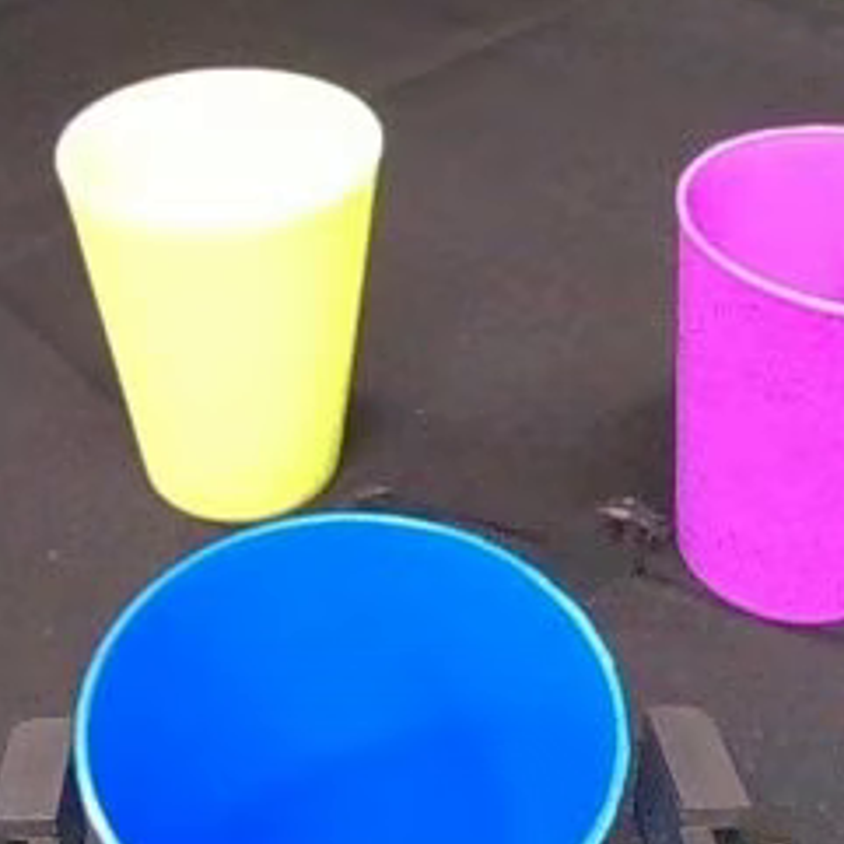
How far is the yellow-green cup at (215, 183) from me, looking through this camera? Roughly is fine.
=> 12 inches.
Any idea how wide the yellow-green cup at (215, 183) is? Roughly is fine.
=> 2 inches.
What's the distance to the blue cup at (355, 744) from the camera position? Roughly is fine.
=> 8 inches.
